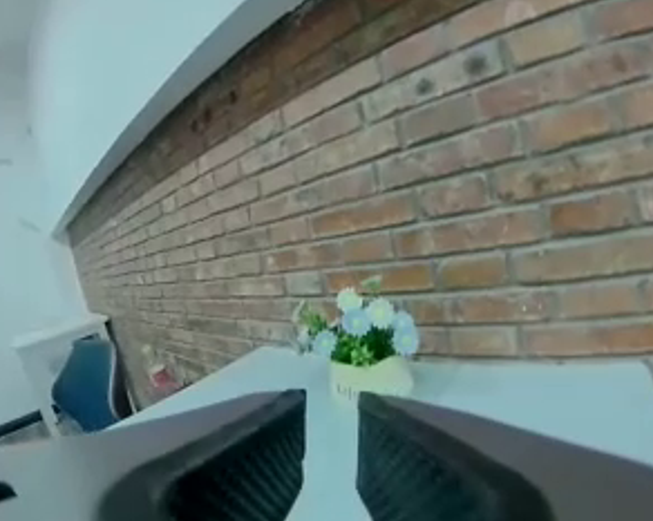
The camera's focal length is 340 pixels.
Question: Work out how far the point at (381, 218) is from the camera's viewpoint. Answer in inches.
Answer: Roughly 22.2 inches

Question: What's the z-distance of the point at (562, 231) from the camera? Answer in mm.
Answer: Roughly 392 millimetres

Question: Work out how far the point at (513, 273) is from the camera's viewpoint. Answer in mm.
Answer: Roughly 448 millimetres

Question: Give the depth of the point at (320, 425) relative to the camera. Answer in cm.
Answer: Roughly 47.1 centimetres

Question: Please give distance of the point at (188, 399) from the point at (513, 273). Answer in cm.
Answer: Roughly 63.5 centimetres

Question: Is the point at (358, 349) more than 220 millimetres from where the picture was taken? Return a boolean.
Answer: True

